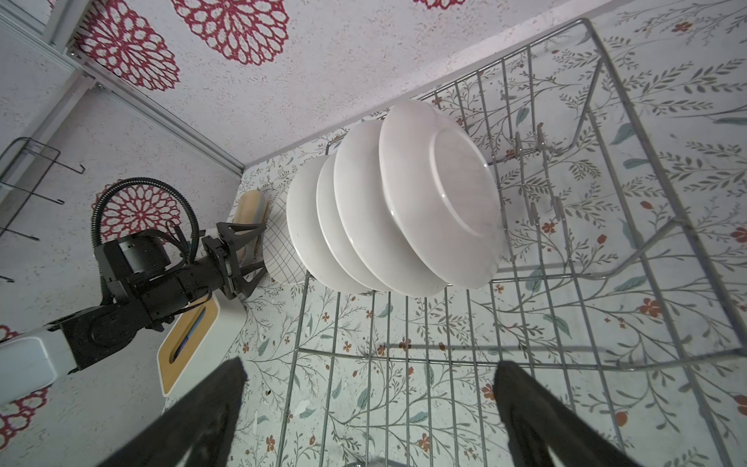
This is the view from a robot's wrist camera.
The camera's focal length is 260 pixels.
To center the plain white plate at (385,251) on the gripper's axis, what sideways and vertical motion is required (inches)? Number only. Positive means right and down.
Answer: 0.6, 1.5
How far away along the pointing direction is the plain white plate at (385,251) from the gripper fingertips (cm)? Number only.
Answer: 14.3
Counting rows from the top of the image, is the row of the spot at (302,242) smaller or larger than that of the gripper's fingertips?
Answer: smaller
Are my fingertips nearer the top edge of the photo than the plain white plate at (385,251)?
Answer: no
